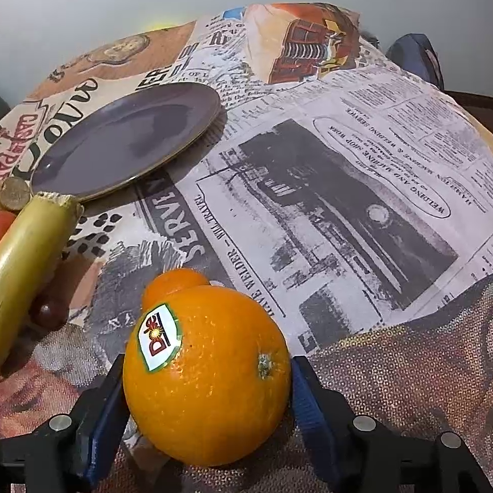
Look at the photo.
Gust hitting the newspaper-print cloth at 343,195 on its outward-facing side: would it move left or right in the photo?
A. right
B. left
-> B
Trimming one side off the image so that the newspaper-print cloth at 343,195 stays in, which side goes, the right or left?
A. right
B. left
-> B
